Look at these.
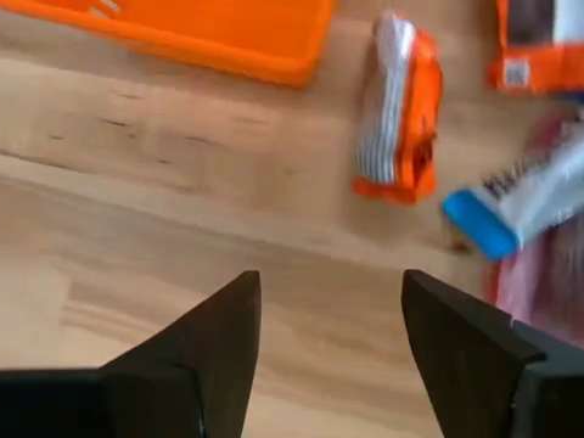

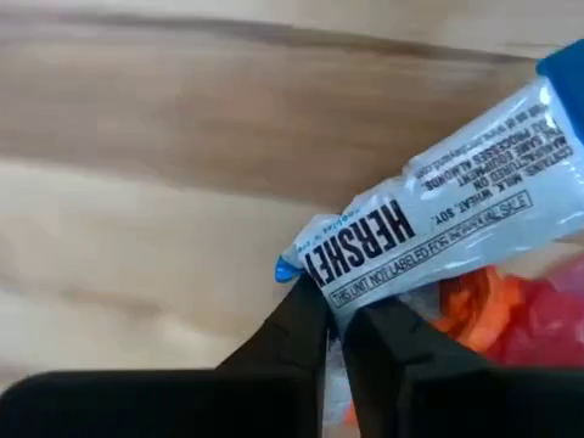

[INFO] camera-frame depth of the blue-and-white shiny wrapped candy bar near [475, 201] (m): 0.079
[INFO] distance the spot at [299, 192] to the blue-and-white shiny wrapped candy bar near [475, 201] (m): 0.046
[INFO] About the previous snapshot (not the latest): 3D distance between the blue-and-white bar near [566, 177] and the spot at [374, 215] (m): 0.070
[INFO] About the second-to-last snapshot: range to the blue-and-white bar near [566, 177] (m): 0.135
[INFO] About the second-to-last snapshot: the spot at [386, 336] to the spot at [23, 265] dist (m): 0.171
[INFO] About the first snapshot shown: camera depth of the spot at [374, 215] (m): 0.168
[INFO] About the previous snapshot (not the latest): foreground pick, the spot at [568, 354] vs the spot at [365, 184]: spot at [568, 354]
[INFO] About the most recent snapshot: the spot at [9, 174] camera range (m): 0.117
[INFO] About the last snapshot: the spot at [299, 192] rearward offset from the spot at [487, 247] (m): 0.027
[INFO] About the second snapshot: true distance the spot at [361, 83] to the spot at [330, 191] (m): 0.029
